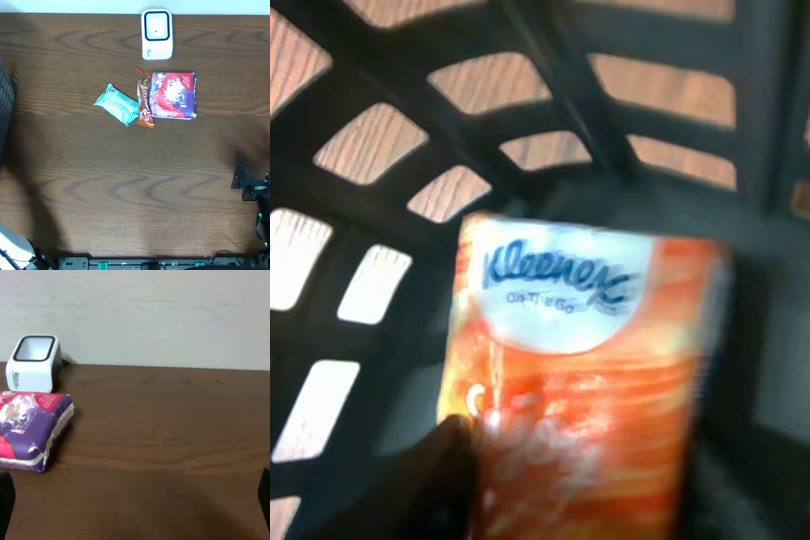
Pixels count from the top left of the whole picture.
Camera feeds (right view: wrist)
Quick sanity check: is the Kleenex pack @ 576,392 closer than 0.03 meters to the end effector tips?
Yes

